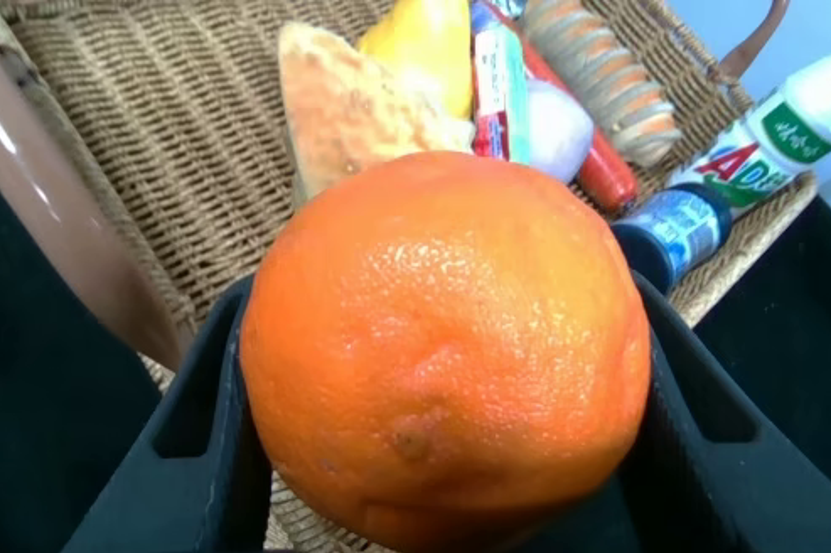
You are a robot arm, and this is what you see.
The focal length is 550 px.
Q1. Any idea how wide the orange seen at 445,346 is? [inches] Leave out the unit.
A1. 2.4

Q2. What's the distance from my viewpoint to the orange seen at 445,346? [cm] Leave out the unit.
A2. 7.0

